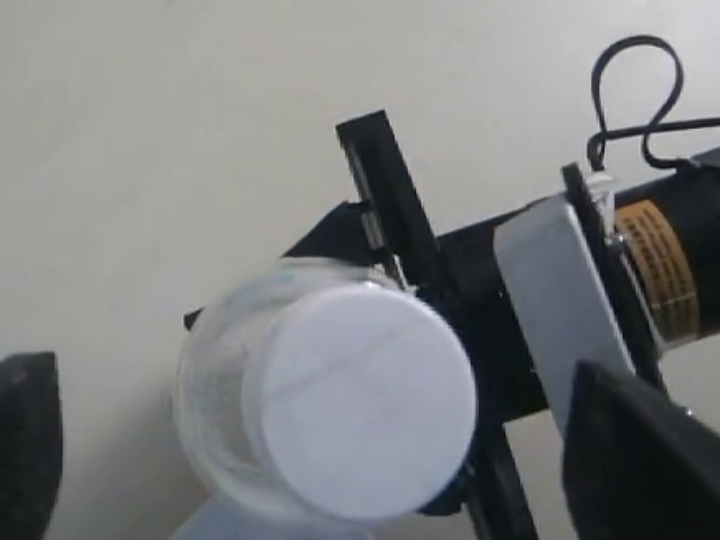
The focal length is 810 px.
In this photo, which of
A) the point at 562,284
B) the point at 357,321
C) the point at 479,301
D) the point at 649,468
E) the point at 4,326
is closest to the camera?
the point at 649,468

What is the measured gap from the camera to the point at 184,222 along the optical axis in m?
0.373

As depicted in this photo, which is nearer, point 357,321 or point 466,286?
point 357,321

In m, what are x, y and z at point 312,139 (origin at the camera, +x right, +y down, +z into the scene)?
(-0.023, -0.064, 0.392)

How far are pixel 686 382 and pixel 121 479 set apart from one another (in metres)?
0.257

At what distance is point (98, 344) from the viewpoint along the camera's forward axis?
0.355 meters

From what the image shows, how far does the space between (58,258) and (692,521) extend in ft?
1.051

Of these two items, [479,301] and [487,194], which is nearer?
[479,301]

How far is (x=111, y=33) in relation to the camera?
1.274 ft

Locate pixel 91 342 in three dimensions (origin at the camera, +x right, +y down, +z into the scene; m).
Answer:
(-0.117, 0.032, 0.355)

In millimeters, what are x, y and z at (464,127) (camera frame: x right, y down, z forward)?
(52, -71, 405)

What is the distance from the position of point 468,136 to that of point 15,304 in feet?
0.743

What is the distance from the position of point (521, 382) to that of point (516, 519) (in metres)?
0.045

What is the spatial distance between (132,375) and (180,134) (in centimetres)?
11.5

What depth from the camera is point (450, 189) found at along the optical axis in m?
0.397

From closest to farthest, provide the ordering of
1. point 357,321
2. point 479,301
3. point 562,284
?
point 357,321 < point 562,284 < point 479,301

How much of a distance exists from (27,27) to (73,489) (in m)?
0.217

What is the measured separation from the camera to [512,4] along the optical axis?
426 millimetres

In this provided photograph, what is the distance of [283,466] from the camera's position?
0.433 feet

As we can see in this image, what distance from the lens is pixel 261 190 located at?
38.2 cm

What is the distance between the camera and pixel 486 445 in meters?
0.251

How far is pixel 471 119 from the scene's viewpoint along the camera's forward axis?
1.335 ft

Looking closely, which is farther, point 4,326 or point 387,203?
point 4,326
